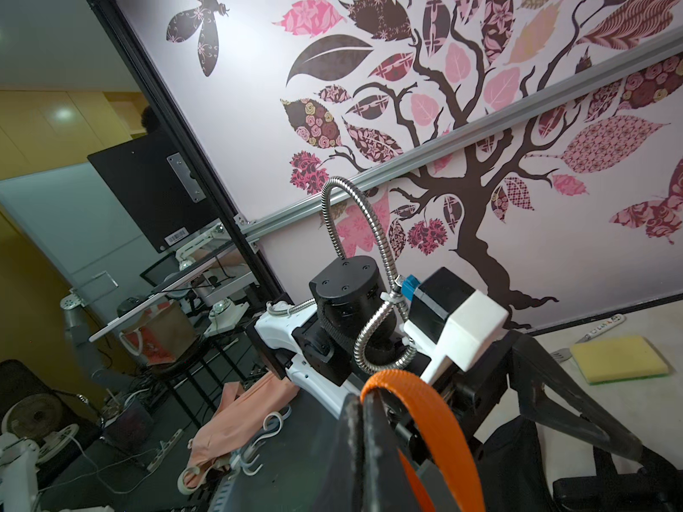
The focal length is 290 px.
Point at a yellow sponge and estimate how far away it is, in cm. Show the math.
Pixel: (620, 358)
Opposite edges: (617, 338), (622, 379)
Size in pixels = √((622 - 617)² + (379 - 338)²) = 41 px
True size ≈ 7.1 cm
Distance = focal length · true size / size in pixels = 290 · 7.1 / 41 = 50.2 cm
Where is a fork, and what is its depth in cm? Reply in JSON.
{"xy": [605, 326], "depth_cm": 58.0}
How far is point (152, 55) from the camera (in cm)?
53.2
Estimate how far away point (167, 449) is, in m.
1.979
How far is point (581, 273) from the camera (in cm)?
63.9
